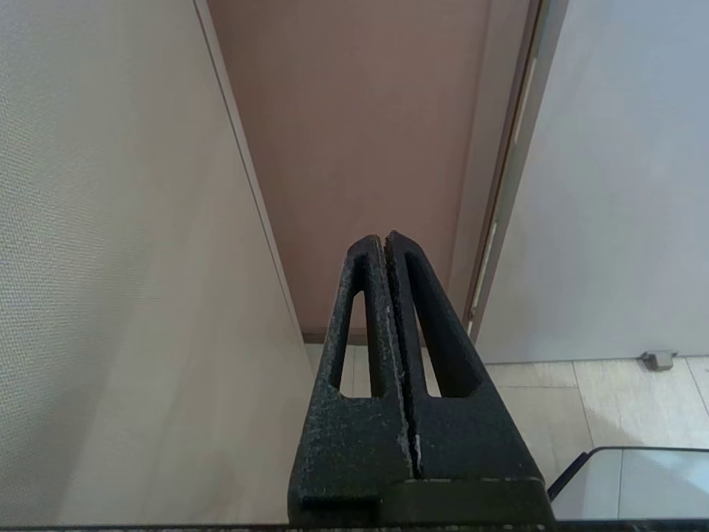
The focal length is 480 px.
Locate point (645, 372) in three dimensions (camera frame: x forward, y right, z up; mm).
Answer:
(801, 482, -177)

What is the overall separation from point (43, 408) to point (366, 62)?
430mm

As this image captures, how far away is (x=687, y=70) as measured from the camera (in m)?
0.427

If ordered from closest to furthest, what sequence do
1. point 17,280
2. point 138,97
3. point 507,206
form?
1. point 17,280
2. point 138,97
3. point 507,206

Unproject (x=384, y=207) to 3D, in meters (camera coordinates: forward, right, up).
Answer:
(0.649, 0.039, 0.079)

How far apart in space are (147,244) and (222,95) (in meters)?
0.197

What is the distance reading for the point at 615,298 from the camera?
68.9 centimetres

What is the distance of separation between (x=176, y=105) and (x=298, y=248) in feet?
1.371

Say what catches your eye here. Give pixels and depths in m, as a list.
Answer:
- door stop (657, 359): 0.788 m

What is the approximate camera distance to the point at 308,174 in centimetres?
61.3

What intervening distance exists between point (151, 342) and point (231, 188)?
191 mm

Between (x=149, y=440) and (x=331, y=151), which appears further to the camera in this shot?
(x=331, y=151)

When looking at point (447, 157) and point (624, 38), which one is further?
point (447, 157)

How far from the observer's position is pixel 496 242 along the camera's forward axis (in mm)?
611

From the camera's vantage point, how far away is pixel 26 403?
0.181 metres

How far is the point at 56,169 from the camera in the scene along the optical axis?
20.1cm

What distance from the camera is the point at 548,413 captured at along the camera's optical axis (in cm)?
76.7

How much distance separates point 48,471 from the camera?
8.06 inches
